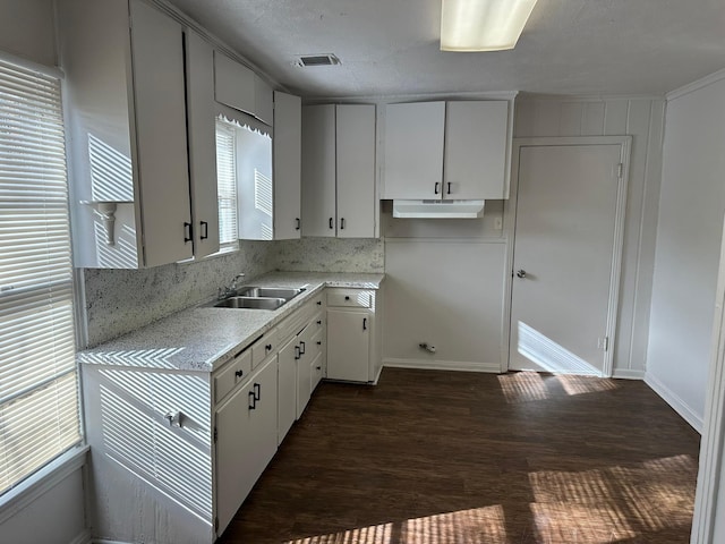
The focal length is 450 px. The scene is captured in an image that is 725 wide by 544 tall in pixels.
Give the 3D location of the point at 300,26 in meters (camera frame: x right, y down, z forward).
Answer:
(-0.32, -1.26, 2.32)

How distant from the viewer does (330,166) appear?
3.94 metres

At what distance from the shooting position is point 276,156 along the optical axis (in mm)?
3416

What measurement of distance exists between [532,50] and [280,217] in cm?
205

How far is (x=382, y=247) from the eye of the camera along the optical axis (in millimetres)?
4254

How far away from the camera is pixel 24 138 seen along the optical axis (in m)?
1.68

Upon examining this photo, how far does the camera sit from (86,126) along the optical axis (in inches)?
72.3

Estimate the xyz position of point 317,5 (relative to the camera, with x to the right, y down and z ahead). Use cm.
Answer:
(-20, -121, 206)

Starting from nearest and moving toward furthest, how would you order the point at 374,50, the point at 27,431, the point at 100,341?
the point at 27,431 → the point at 100,341 → the point at 374,50

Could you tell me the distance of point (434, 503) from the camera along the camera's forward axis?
236cm

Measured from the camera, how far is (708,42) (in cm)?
251

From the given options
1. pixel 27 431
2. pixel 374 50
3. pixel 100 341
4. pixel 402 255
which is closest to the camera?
pixel 27 431

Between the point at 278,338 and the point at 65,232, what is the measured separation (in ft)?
3.96

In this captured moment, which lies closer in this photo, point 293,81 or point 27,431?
point 27,431

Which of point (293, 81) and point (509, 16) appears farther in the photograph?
point (293, 81)

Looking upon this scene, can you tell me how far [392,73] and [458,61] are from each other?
487mm

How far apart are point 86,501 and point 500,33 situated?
9.89 ft

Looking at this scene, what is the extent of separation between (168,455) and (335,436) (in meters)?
1.32

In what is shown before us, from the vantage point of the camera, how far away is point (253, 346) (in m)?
2.29

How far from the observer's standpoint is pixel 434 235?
4.18 m

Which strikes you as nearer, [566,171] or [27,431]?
[27,431]

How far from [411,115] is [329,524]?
305 centimetres

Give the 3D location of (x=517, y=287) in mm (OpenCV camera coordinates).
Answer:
(1409, 139, 4129)
